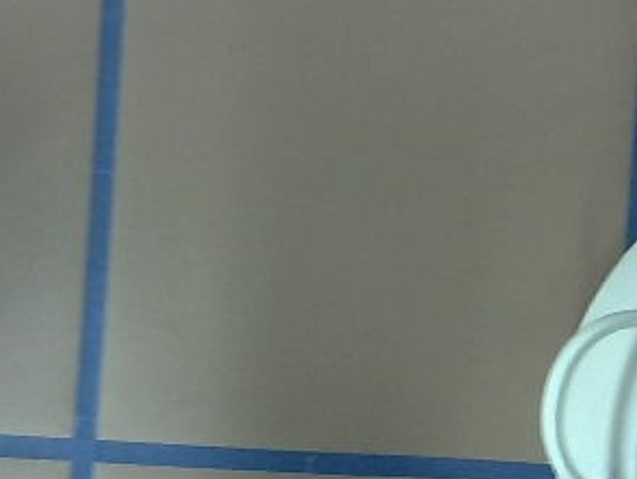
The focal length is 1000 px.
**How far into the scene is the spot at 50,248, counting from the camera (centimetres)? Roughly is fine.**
44cm from the camera.

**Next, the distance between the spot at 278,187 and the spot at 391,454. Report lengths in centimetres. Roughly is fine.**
roughly 13cm

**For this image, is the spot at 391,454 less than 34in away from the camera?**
Yep.

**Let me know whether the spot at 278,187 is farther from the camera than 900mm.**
Nope.

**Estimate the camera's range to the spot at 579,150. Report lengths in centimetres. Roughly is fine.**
45cm, roughly.

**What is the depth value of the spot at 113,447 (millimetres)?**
441mm.

